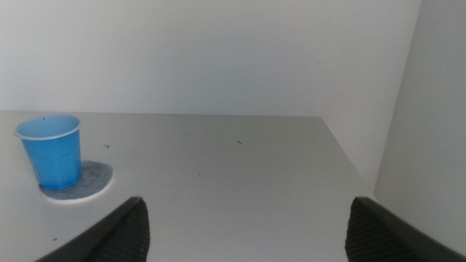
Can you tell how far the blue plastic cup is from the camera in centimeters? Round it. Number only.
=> 38
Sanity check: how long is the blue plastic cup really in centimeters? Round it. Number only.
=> 9
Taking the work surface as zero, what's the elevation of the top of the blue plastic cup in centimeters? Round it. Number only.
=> 8
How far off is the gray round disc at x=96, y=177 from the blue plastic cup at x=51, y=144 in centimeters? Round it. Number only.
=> 8
